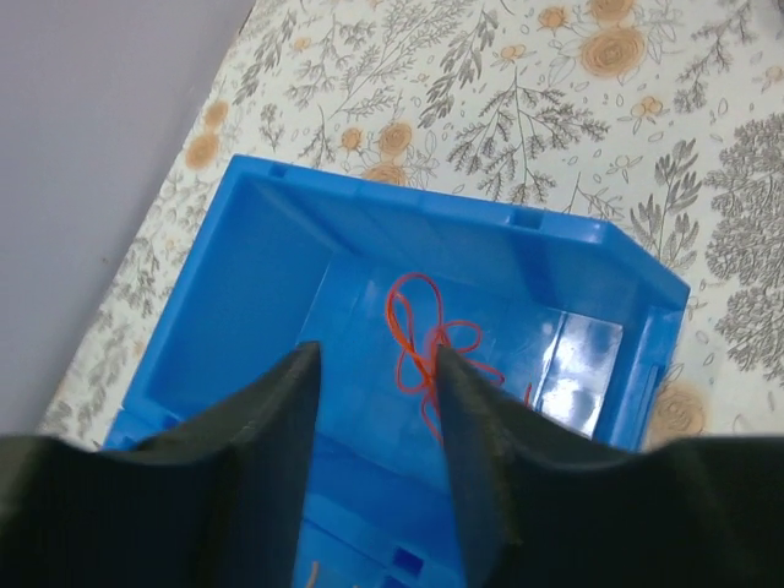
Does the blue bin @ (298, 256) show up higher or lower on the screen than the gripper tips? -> higher
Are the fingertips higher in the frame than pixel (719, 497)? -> yes
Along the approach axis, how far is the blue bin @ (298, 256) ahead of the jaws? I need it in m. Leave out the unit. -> 0.147
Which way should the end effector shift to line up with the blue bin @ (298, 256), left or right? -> left
